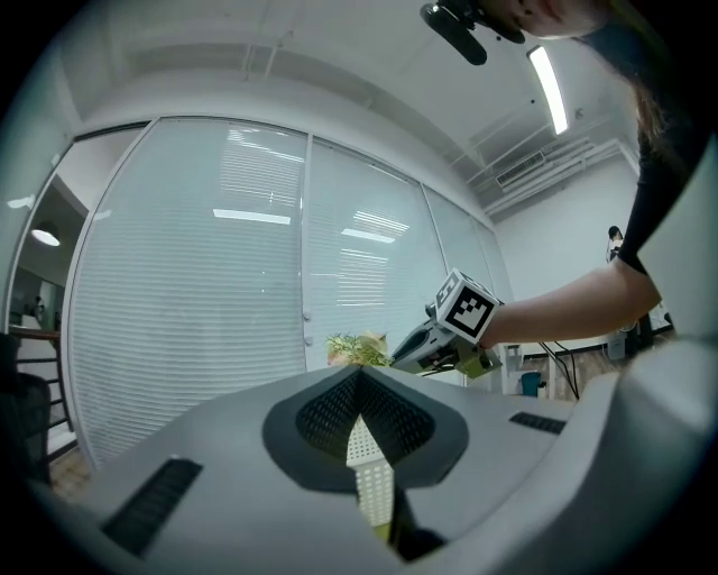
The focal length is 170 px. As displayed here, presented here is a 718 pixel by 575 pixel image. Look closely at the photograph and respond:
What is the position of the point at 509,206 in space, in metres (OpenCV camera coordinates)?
(2.859, -1.525, 2.422)

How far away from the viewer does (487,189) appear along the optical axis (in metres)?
2.623

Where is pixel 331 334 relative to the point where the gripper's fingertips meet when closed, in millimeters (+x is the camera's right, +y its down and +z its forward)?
(-129, 152, 588)

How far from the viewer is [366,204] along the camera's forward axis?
1.014m

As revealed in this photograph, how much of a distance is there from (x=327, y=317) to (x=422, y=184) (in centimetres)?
158.3

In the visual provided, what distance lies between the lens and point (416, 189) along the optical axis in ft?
4.673

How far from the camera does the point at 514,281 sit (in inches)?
94.11

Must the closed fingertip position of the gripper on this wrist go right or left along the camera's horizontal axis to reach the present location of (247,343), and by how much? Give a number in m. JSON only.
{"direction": "left", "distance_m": 0.415}

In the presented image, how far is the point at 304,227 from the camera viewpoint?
759 mm

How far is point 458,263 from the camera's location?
4.676ft

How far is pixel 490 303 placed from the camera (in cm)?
18.7

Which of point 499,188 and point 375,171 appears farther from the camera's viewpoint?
point 499,188

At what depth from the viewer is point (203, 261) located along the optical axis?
503 mm

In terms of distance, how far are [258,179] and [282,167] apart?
160 millimetres

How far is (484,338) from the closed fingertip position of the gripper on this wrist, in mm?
210

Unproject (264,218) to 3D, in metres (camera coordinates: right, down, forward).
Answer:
(-0.427, -0.301, 0.667)

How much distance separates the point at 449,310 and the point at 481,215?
3271 mm

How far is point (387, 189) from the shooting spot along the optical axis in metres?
1.178

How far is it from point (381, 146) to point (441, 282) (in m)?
1.372

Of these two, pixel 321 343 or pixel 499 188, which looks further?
pixel 499 188

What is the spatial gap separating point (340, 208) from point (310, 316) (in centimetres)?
61.6

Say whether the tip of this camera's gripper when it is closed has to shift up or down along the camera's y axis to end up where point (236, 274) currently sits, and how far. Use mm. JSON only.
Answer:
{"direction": "up", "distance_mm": 97}

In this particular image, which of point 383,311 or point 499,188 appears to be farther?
point 499,188

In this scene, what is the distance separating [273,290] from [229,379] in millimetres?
368

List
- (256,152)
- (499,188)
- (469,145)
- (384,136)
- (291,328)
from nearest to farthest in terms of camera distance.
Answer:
(291,328), (256,152), (384,136), (469,145), (499,188)

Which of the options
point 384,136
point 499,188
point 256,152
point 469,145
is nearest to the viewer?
point 256,152

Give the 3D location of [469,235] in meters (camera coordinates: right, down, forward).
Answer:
(1.329, -0.615, 1.803)
